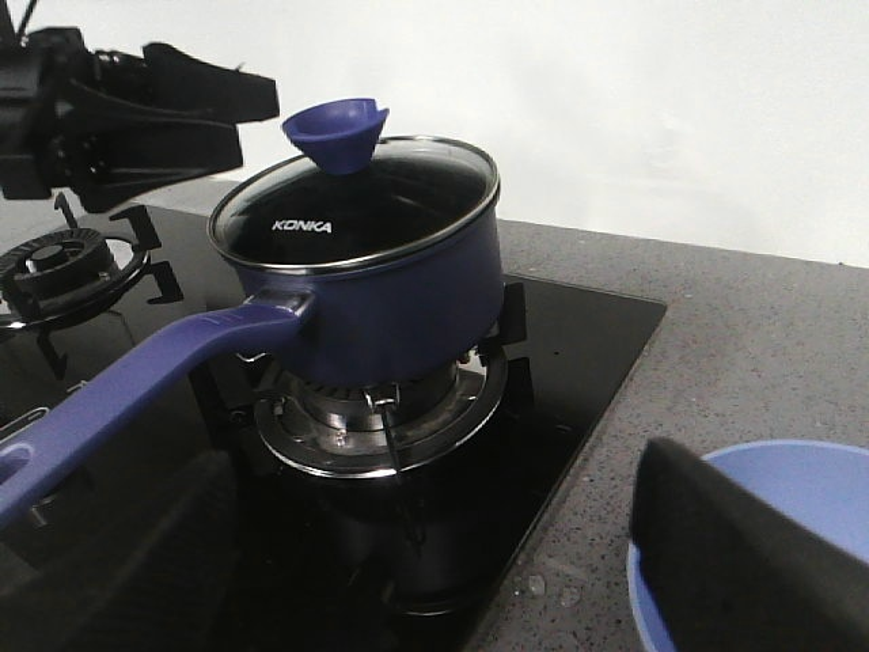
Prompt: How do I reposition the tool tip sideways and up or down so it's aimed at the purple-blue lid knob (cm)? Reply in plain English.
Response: The sideways and vertical offset from the gripper's axis to the purple-blue lid knob is 5.8 cm left and 3.1 cm up.

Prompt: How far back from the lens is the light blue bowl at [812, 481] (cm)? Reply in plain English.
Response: The distance from the camera to the light blue bowl is 29.9 cm.

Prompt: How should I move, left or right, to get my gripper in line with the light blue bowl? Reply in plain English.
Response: To grasp the light blue bowl, the jaws have to slide right.

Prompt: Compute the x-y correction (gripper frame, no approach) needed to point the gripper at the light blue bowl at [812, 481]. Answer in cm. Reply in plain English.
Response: To center the light blue bowl at [812, 481] on the tool axis, the gripper moves 16.7 cm right and 10.5 cm down.

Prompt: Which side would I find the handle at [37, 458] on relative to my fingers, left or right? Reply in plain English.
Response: To center on the handle at [37, 458], the arm must translate left.

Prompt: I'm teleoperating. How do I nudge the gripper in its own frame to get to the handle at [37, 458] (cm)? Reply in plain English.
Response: In the gripper's frame, the offset from the fingertips to the handle at [37, 458] is 13.9 cm left, 5.8 cm down and 10.3 cm forward.

